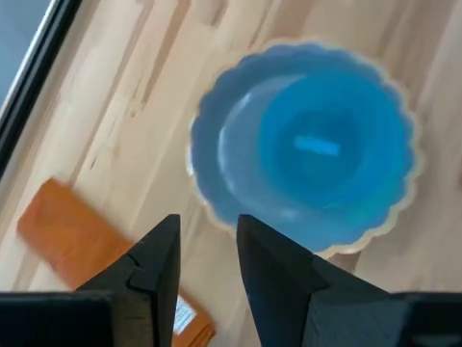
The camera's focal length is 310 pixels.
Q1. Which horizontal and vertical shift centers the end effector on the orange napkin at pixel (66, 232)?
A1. left 0.139 m; down 0.115 m

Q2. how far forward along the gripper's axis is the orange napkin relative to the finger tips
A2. 0.197 m

